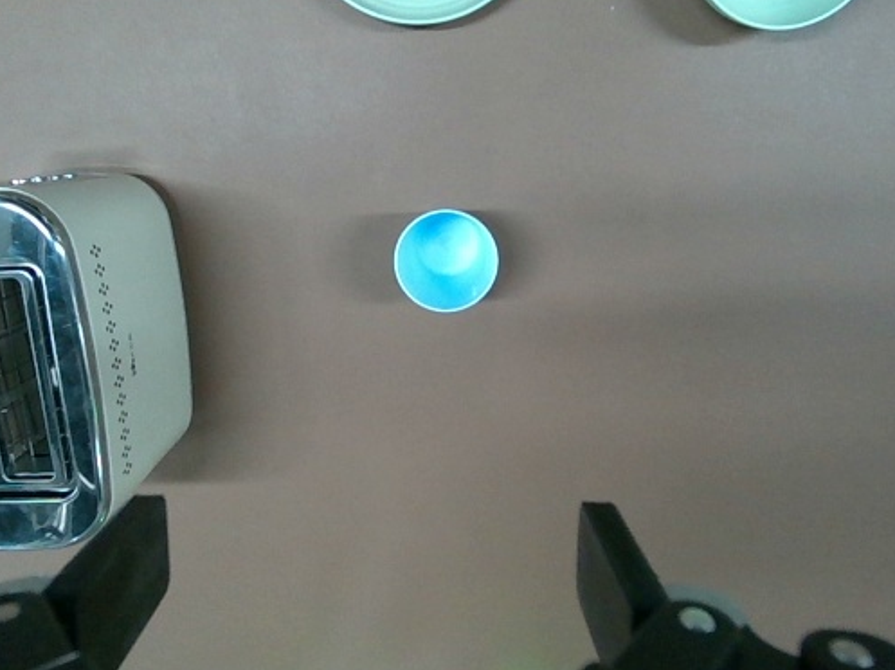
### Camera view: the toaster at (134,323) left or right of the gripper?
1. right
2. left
2.

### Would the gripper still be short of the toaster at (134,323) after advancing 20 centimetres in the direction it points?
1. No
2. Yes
2.

